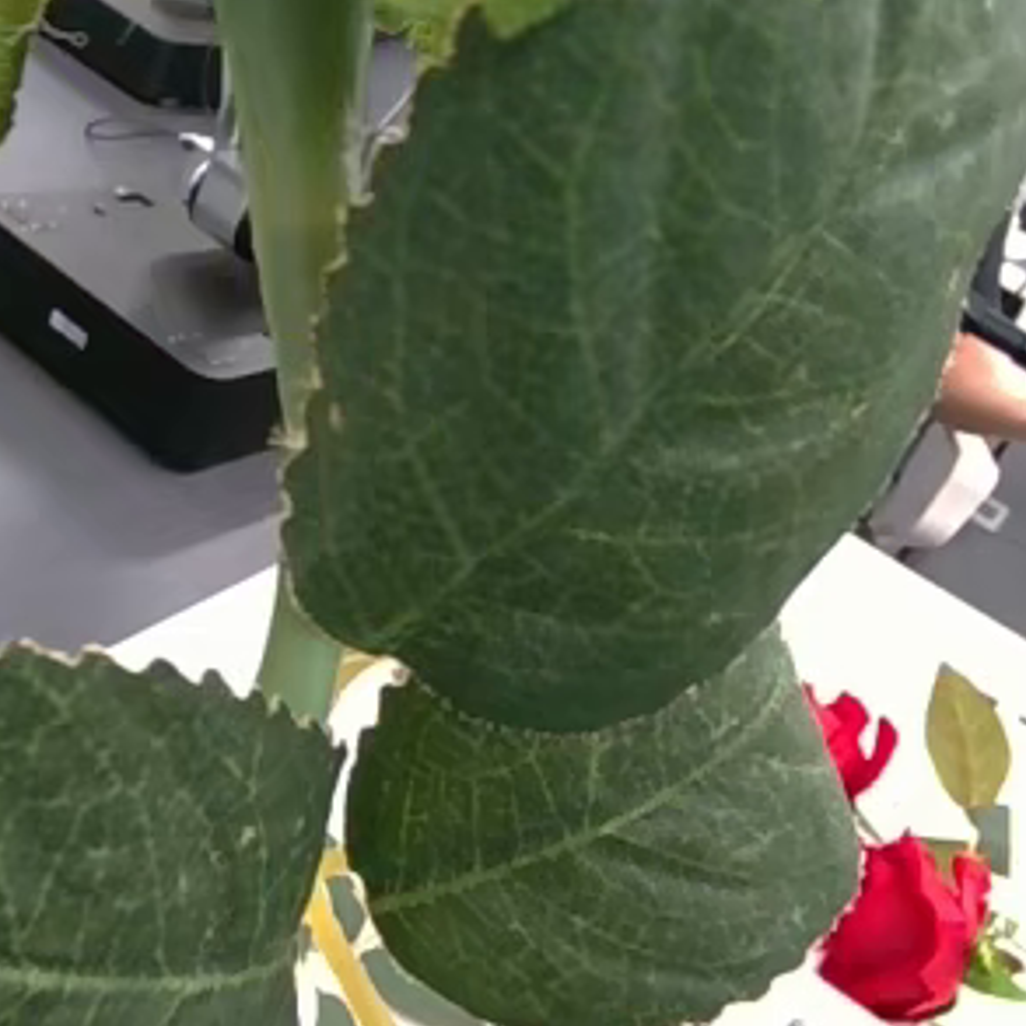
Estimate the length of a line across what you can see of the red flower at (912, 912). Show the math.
Real span ≈ 6.9 cm
Opposite edges: (875, 1011), (933, 857)
Apparent span = √((933 - 875)² + (1011 - 857)²) = 165 px
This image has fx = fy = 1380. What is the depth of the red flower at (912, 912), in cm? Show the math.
Depth = focal length · real span / apparent span = 1380 · 6.9 / 165 = 57.7 cm
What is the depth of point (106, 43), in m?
3.49
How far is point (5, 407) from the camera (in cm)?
211.9
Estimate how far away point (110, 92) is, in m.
3.47
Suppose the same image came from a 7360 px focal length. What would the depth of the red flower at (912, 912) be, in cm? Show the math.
Depth = focal length · real span / apparent span = 7360 · 6.9 / 165 = 307.8 cm
